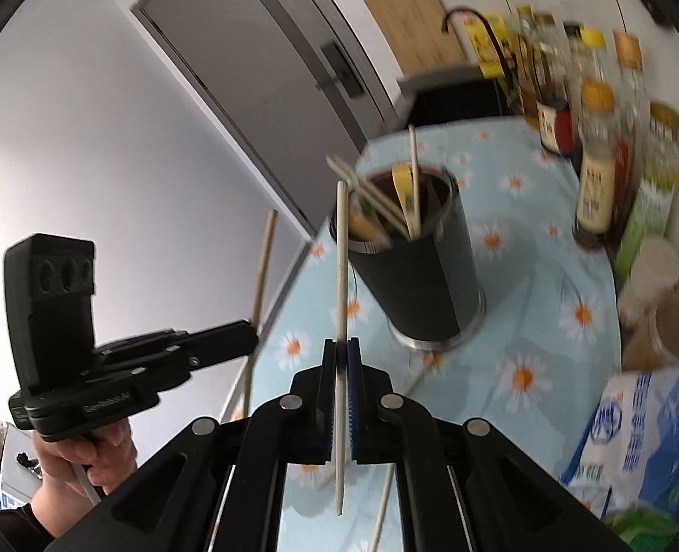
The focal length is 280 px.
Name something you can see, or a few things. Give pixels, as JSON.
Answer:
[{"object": "salt bag", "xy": [639, 424]}]

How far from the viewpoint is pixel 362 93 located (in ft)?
3.367

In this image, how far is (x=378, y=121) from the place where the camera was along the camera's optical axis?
1.126 m

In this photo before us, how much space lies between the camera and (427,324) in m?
0.250

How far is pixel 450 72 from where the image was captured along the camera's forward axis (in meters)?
0.772

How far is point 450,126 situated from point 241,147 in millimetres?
1324

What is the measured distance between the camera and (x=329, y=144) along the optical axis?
4.369 feet

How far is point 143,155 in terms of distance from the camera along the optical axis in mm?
1070

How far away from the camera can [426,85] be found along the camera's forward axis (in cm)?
83.1

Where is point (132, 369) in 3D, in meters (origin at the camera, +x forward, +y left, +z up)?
(0.105, 0.102, -0.046)

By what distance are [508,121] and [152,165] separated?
1.500m

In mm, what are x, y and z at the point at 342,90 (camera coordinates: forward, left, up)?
(1043, -14, 819)

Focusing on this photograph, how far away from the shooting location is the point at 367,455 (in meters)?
0.065

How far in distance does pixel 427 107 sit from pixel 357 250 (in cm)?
95.9

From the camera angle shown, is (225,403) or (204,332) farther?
(225,403)

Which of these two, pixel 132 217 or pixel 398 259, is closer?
pixel 398 259

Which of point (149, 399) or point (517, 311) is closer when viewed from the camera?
point (149, 399)

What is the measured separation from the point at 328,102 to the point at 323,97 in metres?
0.033
